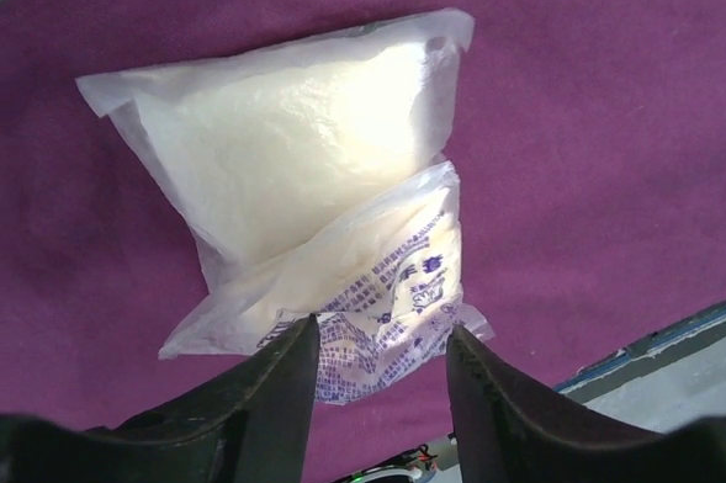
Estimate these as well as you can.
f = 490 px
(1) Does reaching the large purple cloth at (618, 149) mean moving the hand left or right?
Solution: I'm going with right.
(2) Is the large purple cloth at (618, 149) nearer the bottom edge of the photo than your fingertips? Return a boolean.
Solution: False.
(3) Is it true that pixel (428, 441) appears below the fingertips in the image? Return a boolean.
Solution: True.
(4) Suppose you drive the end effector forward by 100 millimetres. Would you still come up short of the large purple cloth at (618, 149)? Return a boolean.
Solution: false
